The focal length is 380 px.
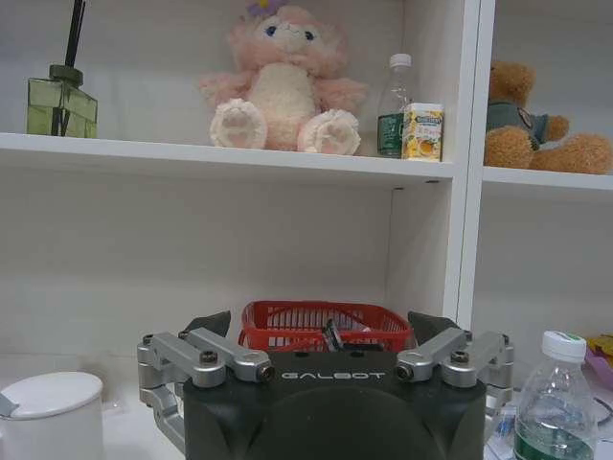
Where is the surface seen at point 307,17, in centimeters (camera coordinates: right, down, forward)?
(0.9, -33.1, 57.0)

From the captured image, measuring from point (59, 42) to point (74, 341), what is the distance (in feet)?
1.73

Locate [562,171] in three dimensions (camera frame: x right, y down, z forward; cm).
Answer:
(37.1, -8.9, 52.8)

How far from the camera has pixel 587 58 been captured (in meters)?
0.71

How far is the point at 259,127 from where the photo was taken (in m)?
0.46

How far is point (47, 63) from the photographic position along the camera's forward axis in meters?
0.64

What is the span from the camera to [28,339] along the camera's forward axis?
0.66 metres

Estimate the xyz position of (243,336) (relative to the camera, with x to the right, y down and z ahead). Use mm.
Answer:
(-92, 165, 595)

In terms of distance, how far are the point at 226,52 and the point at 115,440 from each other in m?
0.61

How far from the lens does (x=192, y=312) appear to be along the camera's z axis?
0.68m

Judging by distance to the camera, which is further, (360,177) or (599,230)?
(599,230)

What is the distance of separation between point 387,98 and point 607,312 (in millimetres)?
632

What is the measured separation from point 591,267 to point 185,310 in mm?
794

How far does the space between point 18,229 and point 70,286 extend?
0.13 m

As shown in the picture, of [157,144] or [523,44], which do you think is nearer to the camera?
[157,144]

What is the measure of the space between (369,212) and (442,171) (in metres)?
0.25

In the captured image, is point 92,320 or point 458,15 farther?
point 92,320

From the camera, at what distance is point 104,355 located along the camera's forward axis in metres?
0.66

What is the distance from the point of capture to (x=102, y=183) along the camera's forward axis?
2.156ft

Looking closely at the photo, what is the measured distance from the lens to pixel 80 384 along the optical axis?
1.197 ft

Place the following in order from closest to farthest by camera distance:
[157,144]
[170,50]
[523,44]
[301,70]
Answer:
[157,144], [301,70], [170,50], [523,44]

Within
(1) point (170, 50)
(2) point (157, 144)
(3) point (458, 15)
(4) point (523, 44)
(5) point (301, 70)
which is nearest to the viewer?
(2) point (157, 144)

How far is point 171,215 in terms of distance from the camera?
66.9 centimetres
